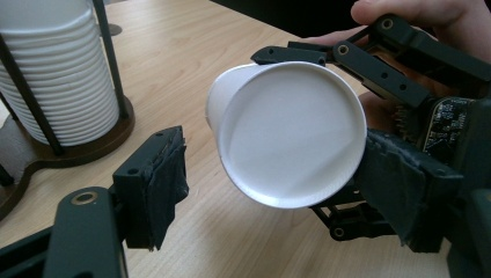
true width of the white paper cup @ x=285, y=117 = 5.2 cm
viewer distance to the white paper cup @ x=285, y=117 = 9.6 cm
